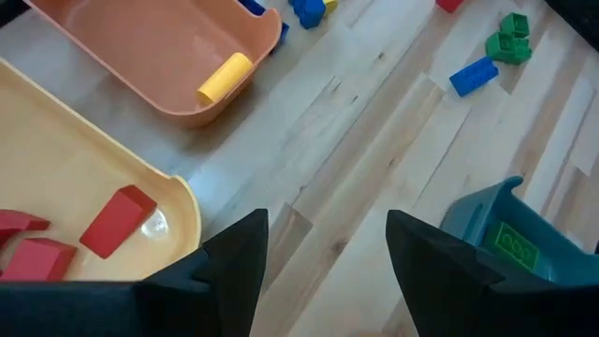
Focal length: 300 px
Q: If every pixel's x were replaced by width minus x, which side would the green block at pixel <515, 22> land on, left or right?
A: left
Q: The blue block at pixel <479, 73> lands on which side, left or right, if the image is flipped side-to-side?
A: left
